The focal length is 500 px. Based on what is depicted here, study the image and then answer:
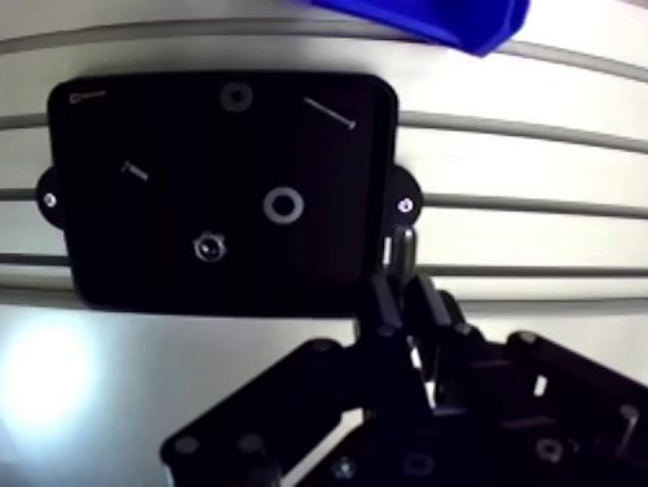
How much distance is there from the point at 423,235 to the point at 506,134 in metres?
0.084

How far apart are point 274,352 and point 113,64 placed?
0.217m

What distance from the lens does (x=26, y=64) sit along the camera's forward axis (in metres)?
0.250

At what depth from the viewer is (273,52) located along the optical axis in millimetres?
261

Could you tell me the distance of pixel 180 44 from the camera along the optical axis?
25.5 centimetres

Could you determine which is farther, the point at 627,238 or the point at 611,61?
the point at 627,238

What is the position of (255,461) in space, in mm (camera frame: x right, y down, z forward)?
(-14, 45, 96)

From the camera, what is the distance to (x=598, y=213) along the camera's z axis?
316mm

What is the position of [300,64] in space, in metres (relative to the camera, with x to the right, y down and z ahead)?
(-0.013, -0.100, 0.265)

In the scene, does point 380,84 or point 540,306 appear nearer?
point 380,84

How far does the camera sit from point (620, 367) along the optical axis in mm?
364

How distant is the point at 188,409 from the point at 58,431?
0.137 metres

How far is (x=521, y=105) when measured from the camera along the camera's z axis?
27.7cm

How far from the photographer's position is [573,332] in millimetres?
343

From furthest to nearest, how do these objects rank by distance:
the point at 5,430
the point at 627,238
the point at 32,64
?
the point at 5,430, the point at 627,238, the point at 32,64

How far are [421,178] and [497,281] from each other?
9.8 centimetres

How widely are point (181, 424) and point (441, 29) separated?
0.337m

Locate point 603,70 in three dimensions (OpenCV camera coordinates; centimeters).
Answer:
(18.1, -11.2, 27.1)

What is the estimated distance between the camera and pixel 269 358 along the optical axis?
1.120 ft

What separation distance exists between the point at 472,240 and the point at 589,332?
0.436ft

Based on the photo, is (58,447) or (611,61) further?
(58,447)

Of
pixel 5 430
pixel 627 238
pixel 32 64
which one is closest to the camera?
pixel 32 64

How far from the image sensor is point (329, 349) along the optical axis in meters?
0.129
